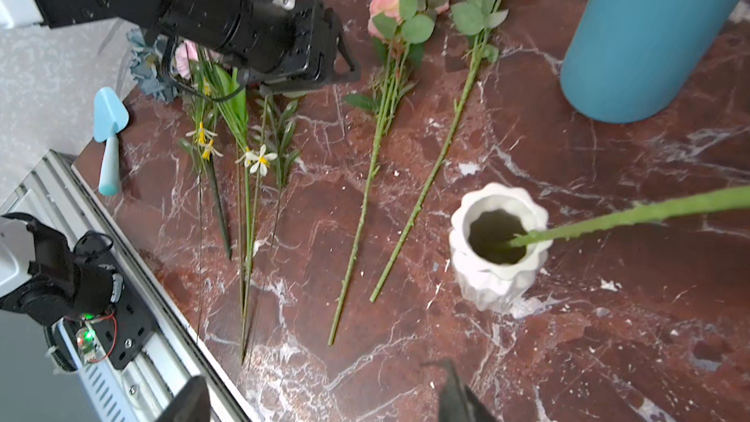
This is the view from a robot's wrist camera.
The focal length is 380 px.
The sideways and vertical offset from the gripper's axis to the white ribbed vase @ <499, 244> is 11.5 centimetres right and 6.2 centimetres down.
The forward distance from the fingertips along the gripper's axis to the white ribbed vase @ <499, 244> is 14.4 centimetres.
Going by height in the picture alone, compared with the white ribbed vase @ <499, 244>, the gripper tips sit lower.
